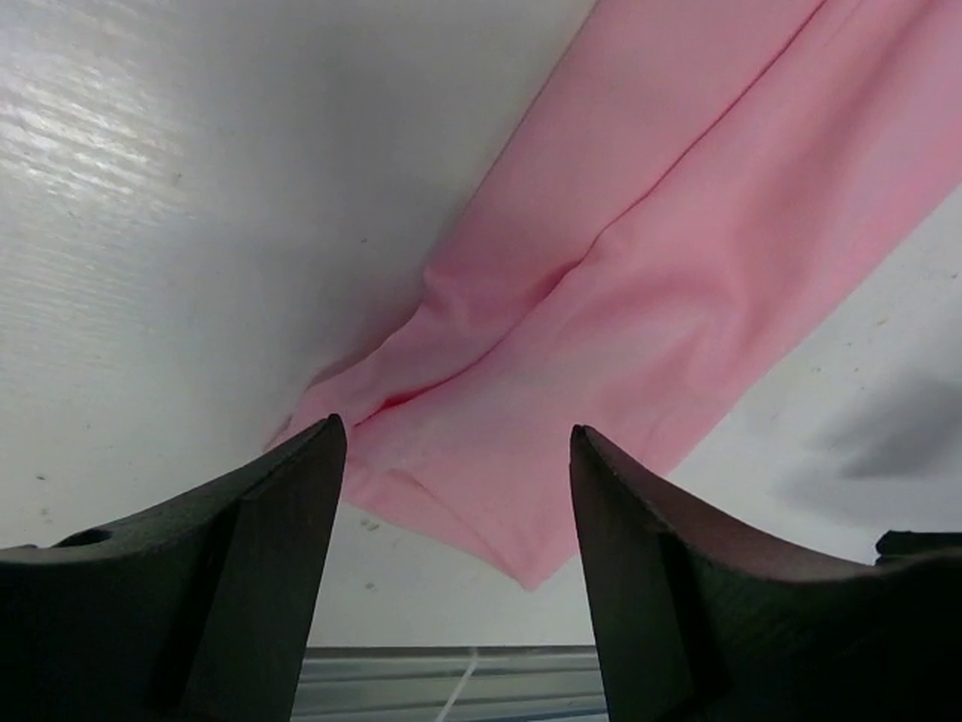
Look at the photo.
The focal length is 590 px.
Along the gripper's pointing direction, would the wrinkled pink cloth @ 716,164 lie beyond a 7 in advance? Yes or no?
No

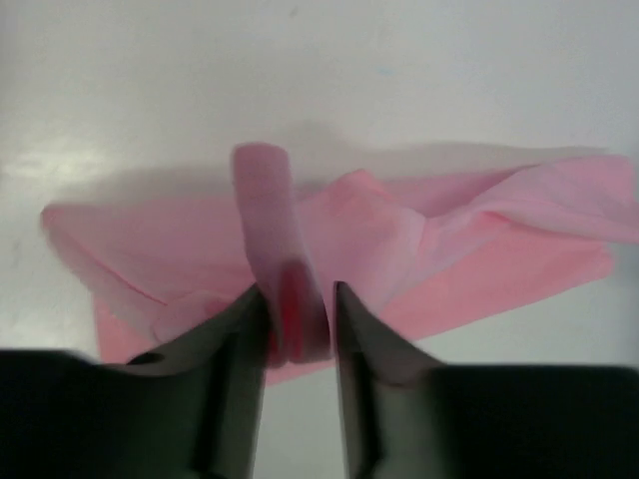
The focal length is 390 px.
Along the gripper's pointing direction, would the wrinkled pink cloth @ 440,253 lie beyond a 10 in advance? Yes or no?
No

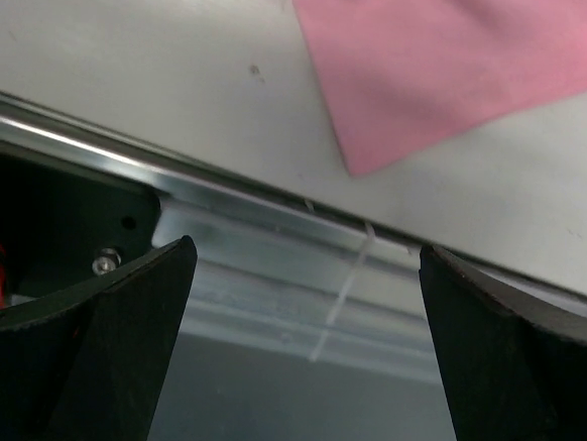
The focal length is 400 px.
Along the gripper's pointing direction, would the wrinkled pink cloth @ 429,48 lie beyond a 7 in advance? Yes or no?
No

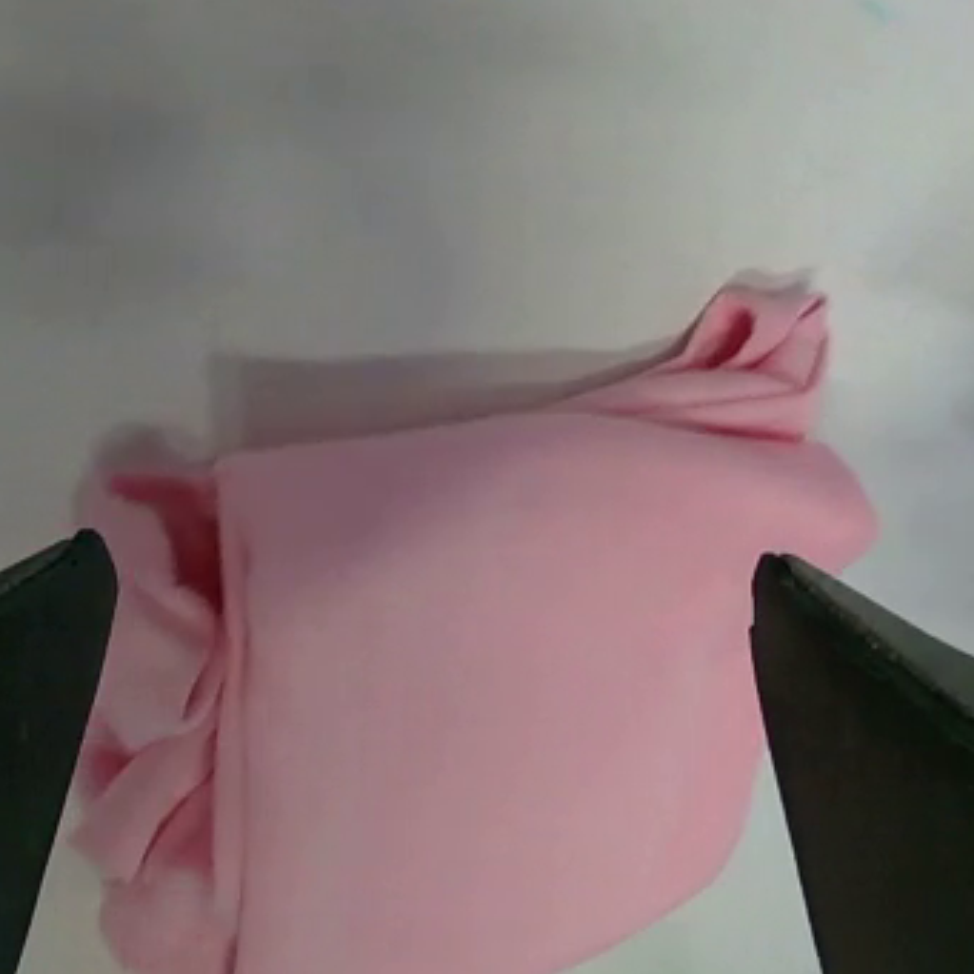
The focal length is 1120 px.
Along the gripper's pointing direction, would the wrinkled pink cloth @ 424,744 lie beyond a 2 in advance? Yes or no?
No

